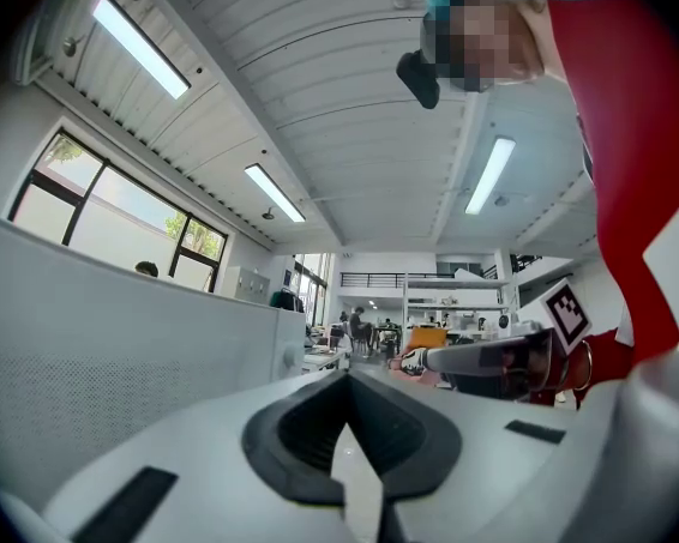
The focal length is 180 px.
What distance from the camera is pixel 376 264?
4.61m

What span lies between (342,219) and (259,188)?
1526 mm

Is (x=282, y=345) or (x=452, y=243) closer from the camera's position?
(x=282, y=345)

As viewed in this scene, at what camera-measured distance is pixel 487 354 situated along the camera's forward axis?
0.418ft

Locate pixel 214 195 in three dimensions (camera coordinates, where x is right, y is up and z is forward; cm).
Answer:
(-217.2, 133.9, 270.4)

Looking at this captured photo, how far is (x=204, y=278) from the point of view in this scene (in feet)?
9.79

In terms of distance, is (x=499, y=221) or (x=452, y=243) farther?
(x=452, y=243)

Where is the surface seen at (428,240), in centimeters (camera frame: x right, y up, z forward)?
(184.9, 66.6, 351.7)

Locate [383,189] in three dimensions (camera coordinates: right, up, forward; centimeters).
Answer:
(62.7, 119.0, 248.2)

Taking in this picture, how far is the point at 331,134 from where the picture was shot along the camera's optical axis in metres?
1.71

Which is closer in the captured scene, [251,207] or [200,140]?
[200,140]

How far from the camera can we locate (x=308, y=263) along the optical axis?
15.255ft

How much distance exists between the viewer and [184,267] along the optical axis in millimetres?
2575

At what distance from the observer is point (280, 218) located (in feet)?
11.35

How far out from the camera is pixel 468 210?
2.04 m

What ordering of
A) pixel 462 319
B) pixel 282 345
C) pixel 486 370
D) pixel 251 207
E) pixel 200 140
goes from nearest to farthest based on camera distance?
1. pixel 486 370
2. pixel 282 345
3. pixel 200 140
4. pixel 462 319
5. pixel 251 207

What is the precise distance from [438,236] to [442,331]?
1749 millimetres

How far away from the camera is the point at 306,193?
240.2cm

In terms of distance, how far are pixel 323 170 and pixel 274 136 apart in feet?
2.56

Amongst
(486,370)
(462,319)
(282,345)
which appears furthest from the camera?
(462,319)

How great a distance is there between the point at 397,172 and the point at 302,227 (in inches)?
87.55

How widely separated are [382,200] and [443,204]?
0.94 meters

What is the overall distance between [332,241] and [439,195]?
230.0 centimetres
